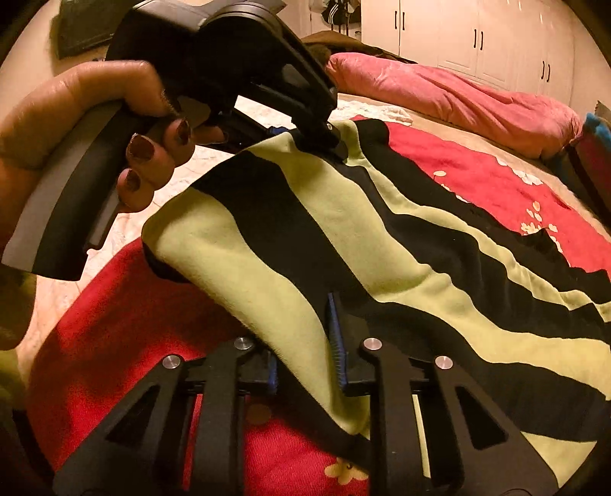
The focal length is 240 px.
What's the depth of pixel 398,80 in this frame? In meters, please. 0.571
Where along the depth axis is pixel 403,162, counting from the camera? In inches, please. 7.8
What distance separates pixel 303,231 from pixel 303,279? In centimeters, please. 2.8
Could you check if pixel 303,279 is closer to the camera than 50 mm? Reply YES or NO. NO
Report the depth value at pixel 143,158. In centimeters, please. 7.5
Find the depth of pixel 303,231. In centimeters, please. 12.9
